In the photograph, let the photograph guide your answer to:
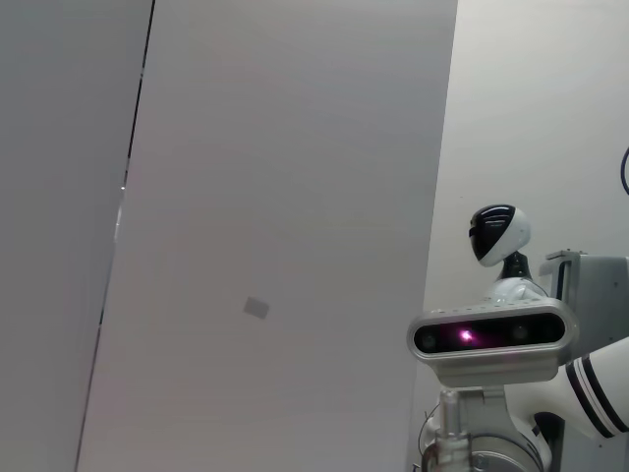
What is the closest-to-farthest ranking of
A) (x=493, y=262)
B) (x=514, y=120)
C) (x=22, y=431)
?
(x=22, y=431)
(x=493, y=262)
(x=514, y=120)

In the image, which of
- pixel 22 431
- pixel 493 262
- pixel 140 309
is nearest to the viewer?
pixel 22 431

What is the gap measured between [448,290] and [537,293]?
2.569 ft

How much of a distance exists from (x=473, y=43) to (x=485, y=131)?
43.2 cm

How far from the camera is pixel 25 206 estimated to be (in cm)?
60.7

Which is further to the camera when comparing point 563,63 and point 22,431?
point 563,63

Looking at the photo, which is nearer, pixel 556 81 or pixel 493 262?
pixel 493 262

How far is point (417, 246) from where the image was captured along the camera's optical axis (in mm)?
741

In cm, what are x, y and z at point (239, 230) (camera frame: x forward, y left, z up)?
(76.9, 8.8, 1.1)

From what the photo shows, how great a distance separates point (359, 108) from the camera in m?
0.77

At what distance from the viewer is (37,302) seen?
648 millimetres

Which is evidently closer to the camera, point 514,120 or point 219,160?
point 219,160

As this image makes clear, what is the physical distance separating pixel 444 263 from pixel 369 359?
1.95 metres

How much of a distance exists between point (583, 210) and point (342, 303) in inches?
87.98

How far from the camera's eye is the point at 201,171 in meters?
0.78

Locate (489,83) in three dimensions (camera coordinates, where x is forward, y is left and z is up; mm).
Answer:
(2776, -838, 718)

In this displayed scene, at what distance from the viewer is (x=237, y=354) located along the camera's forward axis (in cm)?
75.1

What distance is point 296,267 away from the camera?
29.72 inches

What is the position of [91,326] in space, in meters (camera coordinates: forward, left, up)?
(0.763, 0.273, -0.111)

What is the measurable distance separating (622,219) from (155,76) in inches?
93.25

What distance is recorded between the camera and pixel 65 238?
0.68 metres

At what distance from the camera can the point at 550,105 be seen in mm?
2724

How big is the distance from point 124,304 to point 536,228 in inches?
89.39
